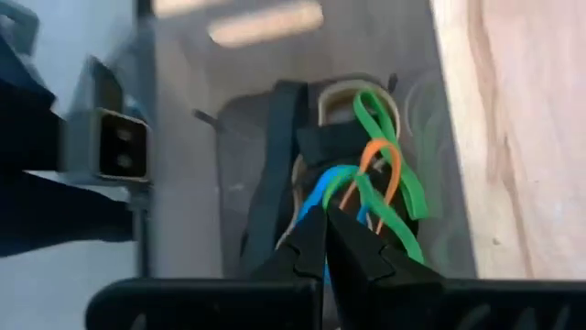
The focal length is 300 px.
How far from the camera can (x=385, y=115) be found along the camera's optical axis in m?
0.164

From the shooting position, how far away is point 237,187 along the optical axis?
0.649 feet

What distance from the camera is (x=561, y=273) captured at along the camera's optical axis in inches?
5.91

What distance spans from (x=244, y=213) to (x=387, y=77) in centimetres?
12.6

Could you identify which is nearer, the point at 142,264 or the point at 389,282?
the point at 389,282

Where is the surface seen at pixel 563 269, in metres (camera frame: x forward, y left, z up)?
(0.150, -0.137, -0.053)

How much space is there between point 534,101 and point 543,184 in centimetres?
4.6

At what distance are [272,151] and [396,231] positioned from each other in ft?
0.249

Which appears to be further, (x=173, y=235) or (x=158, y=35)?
(x=158, y=35)

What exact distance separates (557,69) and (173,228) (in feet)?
0.828

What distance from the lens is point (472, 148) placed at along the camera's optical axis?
16.7 cm

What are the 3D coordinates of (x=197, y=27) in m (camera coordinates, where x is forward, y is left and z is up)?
(0.223, 0.073, 0.105)

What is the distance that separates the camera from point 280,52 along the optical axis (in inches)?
8.00

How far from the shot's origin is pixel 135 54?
233 millimetres

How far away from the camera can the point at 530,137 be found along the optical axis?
0.161 meters

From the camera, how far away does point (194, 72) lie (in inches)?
8.57

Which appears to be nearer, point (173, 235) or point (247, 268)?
point (247, 268)

